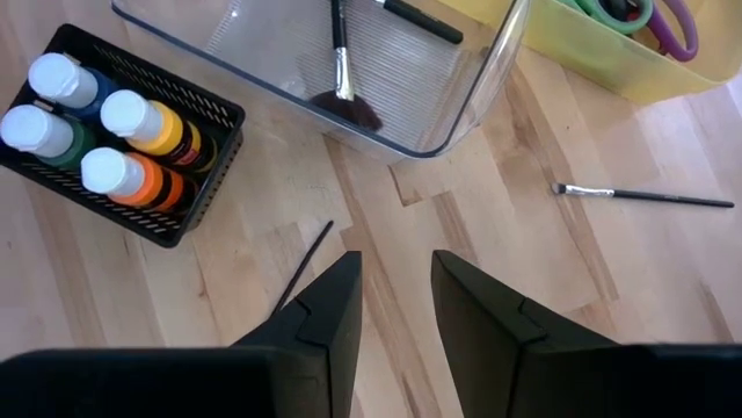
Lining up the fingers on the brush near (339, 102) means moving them 38 millimeters left and 26 millimeters up.
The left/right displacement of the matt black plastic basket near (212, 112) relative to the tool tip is 135 millimeters left.
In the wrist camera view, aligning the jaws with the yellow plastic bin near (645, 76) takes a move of 202 millimeters right and 49 millimeters up.
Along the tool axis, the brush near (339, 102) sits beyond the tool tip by 241 millimeters.
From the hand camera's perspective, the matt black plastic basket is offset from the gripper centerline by 22 millimeters up.
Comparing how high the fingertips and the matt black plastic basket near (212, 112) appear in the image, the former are lower.
